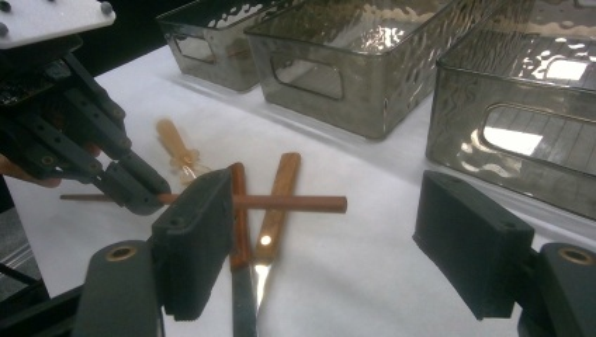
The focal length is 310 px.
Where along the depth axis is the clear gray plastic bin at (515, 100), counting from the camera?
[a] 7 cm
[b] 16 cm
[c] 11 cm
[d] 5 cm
[b] 16 cm
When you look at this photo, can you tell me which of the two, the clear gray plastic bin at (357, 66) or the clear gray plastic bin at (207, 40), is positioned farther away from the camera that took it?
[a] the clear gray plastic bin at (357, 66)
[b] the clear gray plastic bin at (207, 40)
[b] the clear gray plastic bin at (207, 40)
